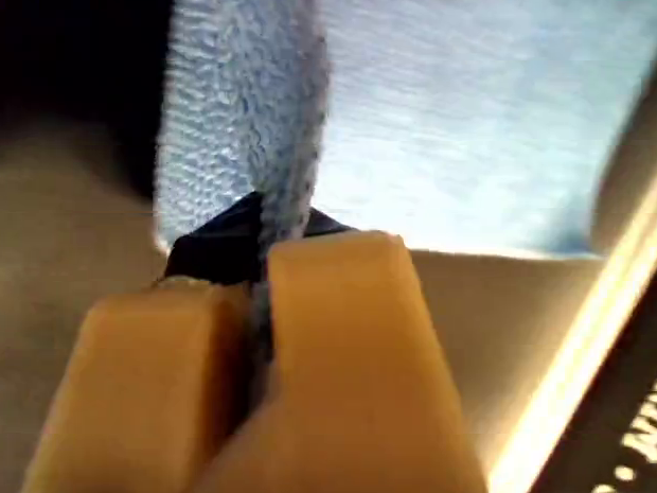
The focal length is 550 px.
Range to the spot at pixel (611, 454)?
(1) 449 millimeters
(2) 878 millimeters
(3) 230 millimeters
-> 1
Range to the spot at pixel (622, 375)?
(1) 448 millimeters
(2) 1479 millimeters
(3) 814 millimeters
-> 1
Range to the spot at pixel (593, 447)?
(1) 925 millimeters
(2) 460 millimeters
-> 2
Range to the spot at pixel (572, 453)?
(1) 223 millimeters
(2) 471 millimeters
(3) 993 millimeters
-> 2
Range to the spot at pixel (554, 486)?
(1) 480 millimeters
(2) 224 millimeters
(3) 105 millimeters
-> 1
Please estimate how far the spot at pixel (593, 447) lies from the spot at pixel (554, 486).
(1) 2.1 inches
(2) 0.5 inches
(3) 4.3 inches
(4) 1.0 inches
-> 1
